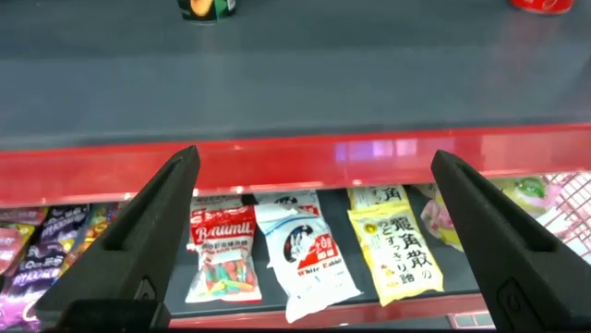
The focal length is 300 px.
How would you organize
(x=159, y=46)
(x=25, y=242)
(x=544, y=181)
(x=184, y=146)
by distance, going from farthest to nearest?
(x=25, y=242) > (x=544, y=181) > (x=159, y=46) > (x=184, y=146)

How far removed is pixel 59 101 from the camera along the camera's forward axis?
0.769ft

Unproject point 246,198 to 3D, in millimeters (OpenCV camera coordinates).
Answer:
(-99, 56, 608)

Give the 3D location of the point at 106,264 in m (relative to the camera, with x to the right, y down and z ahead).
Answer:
(-0.046, 0.023, 0.073)

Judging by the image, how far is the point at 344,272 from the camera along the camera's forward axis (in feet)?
1.689

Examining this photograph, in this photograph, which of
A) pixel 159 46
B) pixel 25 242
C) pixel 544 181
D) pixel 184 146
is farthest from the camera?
pixel 25 242

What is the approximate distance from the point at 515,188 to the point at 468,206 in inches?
19.03

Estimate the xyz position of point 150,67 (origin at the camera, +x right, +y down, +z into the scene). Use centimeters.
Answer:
(-12.8, -9.1, 26.6)

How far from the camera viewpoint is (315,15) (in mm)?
339

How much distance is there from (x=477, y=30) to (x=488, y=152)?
0.536ft

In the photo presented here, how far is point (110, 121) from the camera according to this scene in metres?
0.214

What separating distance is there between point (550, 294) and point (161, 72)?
0.281 m

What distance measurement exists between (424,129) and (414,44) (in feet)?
0.378

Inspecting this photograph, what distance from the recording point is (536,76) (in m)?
0.243

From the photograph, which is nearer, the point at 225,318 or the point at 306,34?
the point at 306,34

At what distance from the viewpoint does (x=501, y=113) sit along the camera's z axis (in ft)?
0.703

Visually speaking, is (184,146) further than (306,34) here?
No

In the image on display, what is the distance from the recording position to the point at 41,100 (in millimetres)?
236

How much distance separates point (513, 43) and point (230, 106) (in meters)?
0.272

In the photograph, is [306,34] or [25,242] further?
[25,242]

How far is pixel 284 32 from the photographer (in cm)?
30.4

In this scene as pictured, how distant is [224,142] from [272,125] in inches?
1.37

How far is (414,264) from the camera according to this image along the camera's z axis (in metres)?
0.532
